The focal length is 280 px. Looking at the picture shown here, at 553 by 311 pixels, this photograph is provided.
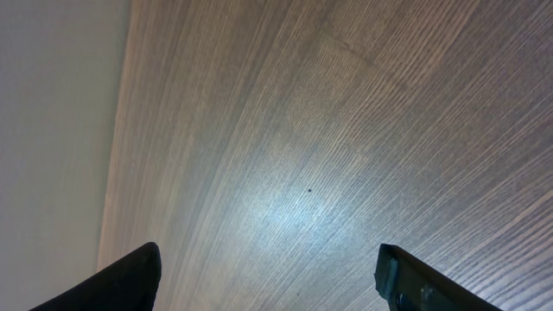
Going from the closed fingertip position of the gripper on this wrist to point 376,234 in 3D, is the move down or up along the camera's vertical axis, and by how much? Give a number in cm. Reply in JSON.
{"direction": "down", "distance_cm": 4.7}

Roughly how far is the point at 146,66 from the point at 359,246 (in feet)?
1.234

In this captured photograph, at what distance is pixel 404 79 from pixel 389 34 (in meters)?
0.041

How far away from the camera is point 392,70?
0.243m

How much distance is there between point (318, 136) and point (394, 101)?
82 mm

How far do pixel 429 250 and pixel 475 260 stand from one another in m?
0.037

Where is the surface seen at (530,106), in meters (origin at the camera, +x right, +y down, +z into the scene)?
(0.187, -0.035, 0.202)

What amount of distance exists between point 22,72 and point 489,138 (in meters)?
0.506

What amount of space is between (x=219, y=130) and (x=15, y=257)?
46.5 cm

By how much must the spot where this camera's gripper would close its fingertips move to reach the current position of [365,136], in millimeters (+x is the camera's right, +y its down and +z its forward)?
(88, -53, 175)

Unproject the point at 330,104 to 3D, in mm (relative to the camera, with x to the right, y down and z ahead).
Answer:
(57, -51, 280)

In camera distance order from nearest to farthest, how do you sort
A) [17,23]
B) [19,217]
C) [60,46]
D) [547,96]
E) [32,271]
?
1. [547,96]
2. [17,23]
3. [60,46]
4. [19,217]
5. [32,271]

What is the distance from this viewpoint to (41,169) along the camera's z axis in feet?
1.437

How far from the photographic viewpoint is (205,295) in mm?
476

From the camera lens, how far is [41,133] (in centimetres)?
40.5

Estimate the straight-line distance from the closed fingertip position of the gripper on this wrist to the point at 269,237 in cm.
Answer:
28.2

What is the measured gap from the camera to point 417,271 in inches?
2.83

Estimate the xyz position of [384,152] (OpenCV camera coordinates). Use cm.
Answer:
(10.5, -0.2, 26.3)

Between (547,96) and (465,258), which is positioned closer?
(547,96)

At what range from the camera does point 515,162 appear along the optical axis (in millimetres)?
214

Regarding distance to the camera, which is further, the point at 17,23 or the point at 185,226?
the point at 185,226

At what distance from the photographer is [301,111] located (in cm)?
29.8

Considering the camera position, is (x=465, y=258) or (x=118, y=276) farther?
(x=465, y=258)

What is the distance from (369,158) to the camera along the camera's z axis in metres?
0.273

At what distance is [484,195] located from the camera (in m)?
0.230

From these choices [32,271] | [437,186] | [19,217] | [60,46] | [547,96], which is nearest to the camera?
[547,96]

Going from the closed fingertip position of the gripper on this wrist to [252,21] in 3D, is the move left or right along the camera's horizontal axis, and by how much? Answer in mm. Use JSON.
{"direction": "left", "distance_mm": 22}
